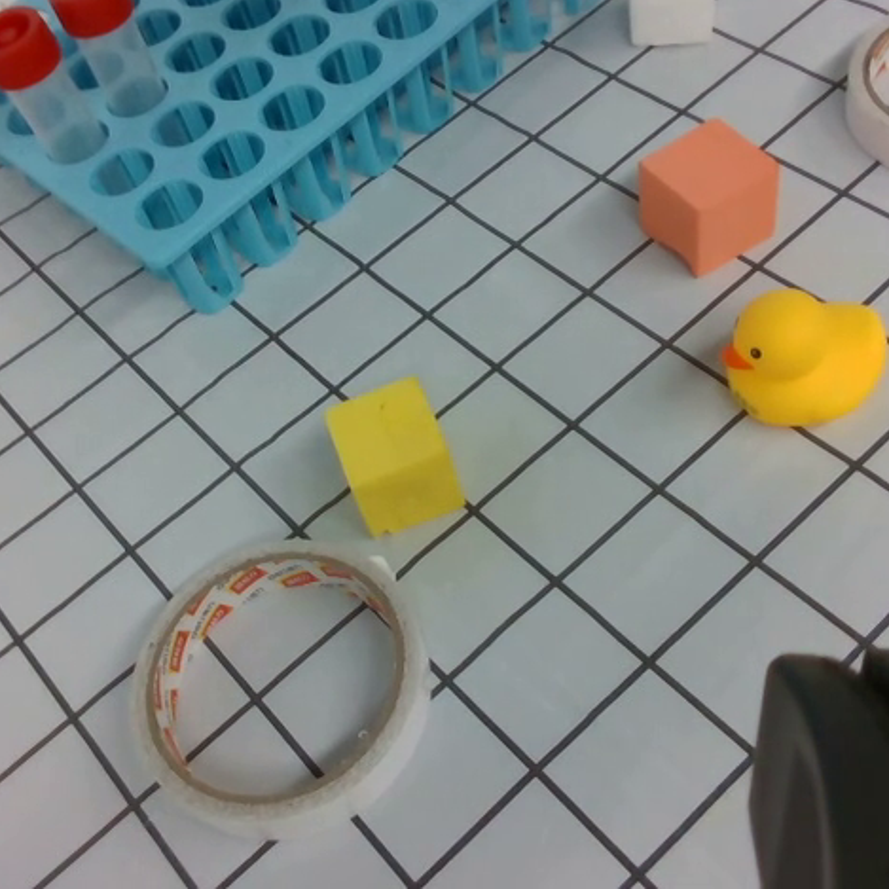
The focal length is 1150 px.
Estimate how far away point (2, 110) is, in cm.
50.2
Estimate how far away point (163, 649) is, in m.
0.37
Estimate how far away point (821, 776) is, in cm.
9.1
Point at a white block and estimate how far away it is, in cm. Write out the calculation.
Position in the image: (673, 8)
Edge pixels: (630, 13), (713, 13)
Size in the image = 713 - 630 = 83 px
Actual size ≈ 3.6 cm
Distance = focal length × actual size / size in the image = 1150 × 3.6 / 83 = 49.9 cm
